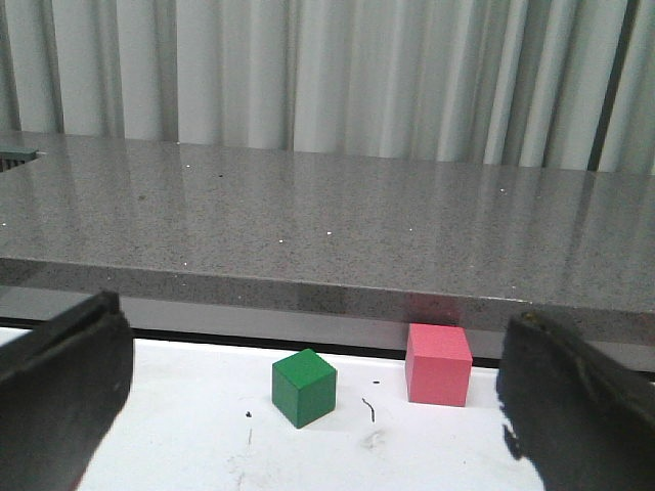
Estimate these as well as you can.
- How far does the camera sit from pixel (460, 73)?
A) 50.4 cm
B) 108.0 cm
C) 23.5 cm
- B
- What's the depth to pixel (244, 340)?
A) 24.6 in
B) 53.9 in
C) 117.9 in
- A
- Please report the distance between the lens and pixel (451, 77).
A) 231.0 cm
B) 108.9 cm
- B
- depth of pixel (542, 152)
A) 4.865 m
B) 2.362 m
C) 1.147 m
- C
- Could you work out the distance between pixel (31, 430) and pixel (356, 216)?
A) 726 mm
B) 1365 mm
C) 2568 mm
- A
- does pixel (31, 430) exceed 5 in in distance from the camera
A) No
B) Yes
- A
